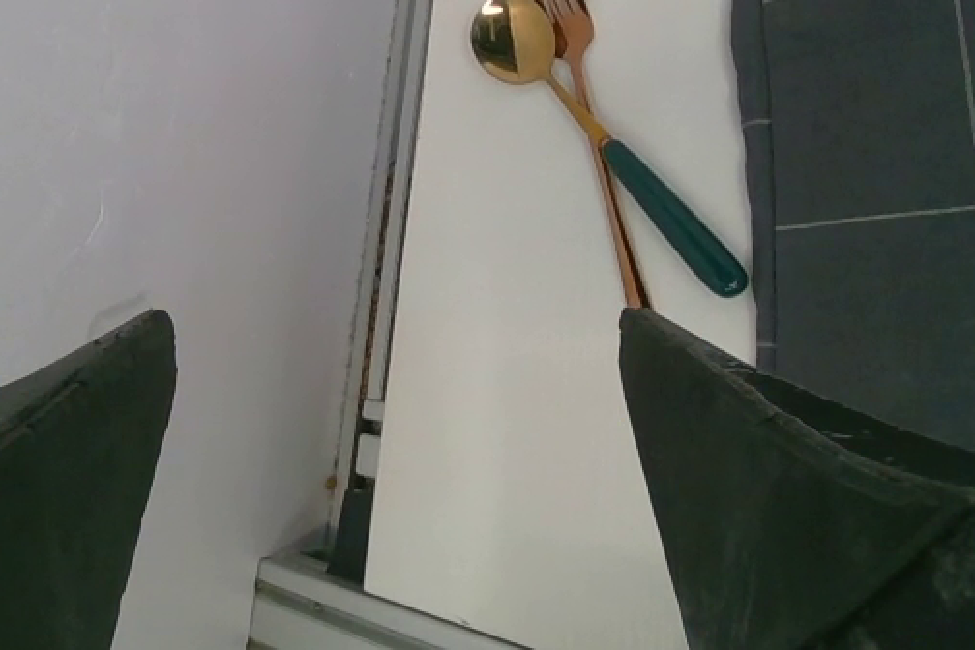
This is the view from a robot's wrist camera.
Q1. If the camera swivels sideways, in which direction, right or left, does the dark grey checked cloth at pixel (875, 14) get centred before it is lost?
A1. right

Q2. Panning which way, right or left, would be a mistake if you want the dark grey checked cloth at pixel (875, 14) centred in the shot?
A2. left

